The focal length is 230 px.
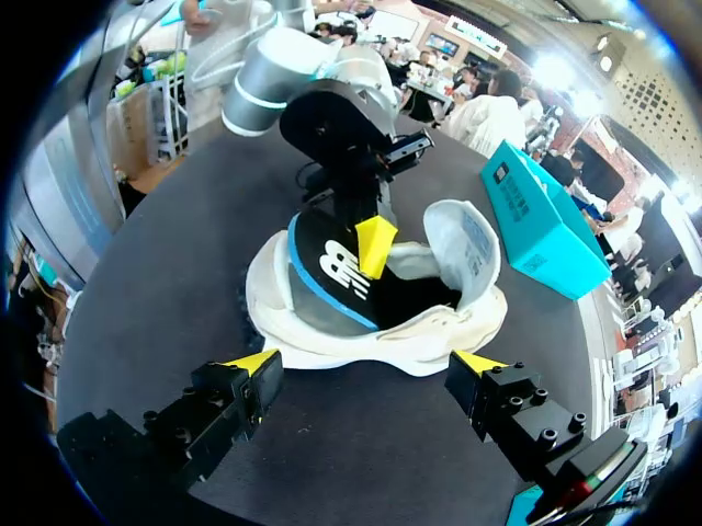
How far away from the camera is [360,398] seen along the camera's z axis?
19.6 cm

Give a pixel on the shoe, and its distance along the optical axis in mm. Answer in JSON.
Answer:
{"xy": [428, 330], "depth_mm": 145}

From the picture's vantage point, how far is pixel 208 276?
0.691 ft

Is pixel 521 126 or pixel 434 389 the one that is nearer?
pixel 434 389

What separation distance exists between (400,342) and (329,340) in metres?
0.047

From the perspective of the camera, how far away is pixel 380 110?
18.7cm

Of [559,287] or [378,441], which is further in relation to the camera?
[559,287]

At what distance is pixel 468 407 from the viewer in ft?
0.253

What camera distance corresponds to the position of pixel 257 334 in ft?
0.651

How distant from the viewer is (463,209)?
13.6 cm

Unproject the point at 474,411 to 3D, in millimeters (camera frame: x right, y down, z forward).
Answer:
(43, 56, 72)

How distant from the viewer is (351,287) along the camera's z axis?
0.138 metres

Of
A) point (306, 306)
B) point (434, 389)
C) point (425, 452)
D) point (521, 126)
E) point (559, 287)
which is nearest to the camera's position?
point (306, 306)

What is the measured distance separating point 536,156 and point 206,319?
461.2cm

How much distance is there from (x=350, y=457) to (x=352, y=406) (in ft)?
0.176

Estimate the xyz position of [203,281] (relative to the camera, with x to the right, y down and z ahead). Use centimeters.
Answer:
(-17.7, 1.3, 20.6)

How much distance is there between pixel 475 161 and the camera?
0.650 m

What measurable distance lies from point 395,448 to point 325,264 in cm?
19.1
